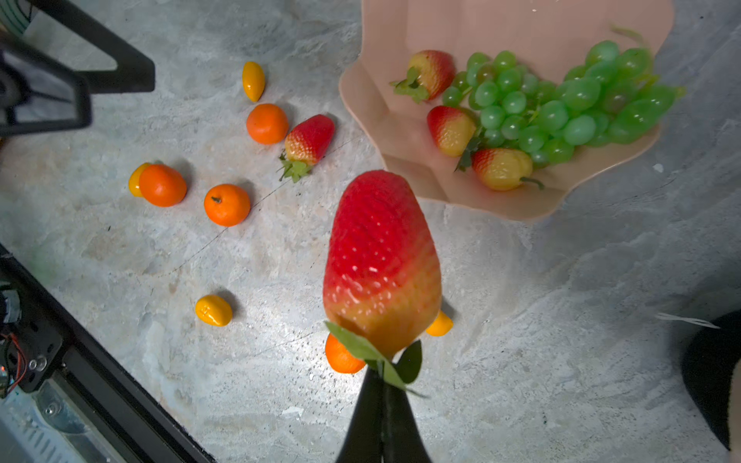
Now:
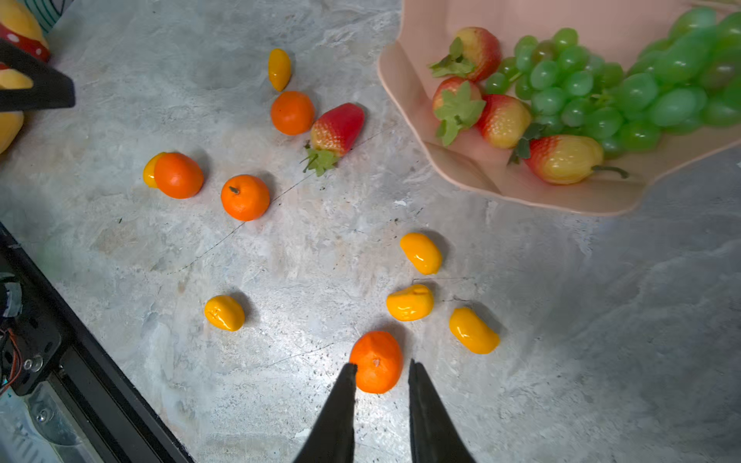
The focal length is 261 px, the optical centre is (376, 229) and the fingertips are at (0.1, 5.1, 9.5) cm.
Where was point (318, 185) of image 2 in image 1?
[294, 191]
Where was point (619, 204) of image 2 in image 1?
[541, 209]
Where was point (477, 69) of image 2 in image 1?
[432, 90]
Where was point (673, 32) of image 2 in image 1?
[588, 60]
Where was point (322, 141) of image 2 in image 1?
[295, 152]
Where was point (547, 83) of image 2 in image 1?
[489, 101]
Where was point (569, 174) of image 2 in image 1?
[503, 183]
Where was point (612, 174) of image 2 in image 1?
[534, 185]
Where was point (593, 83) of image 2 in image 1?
[527, 102]
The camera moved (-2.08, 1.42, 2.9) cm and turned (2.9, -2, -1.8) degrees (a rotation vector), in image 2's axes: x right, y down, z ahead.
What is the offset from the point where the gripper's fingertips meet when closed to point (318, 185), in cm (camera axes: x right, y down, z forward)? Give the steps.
Same point in image 1: (294, 191)
Lens distortion: small
With the camera's turn undone = (294, 191) rotated by (-2.9, 2, 1.8) degrees = (305, 202)
Parallax in y = 202 − 185 = 17 px
Pixels from centre = 202 − 229 = -27 px
Depth = (focal length × move down − pixels from centre × move ahead) / parallax = (261 × 1.42 − (-27) × 2.9) / 17 = (370.62 − (-78.3)) / 17 = 448.92 / 17 = 26.4 cm
Right of the camera ≈ -5.9 cm
Down from the camera ≈ -4.1 cm
Offset = (right, down, depth) − fingertips = (-5.9, -4.1, 26.4) − (0.1, 5.1, 9.5) = (-6.0, -9.2, 16.9) cm
Between the fingers? no
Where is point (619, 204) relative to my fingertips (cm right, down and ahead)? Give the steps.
Same point in image 1: (541, 209)
Lens distortion: small
With the camera's turn undone = (541, 209) rotated by (-2.9, 2, 1.8) degrees = (554, 227)
Parallax in x = 554 − 619 = -65 px
Pixels from centre = 554 − 376 = 178 px
Depth = (focal length × move right − pixels from centre × move ahead) / parallax = (261 × (-2.08) − 178 × 2.9) / (-65) = (-542.88 − 516.2) / (-65) = -1059.08 / (-65) = 16.3 cm
Right of the camera = (x − centre x) × depth / focal length = (619 − 376) × 16.3 / 261 = 15.2 cm
Down from the camera = (y − centre y) × depth / focal length = (204 − 229) × 16.3 / 261 = -1.6 cm
Offset = (right, down, depth) − fingertips = (15.2, -1.6, 16.3) − (0.1, 5.1, 9.5) = (15.1, -6.7, 6.8) cm
Between the fingers? no
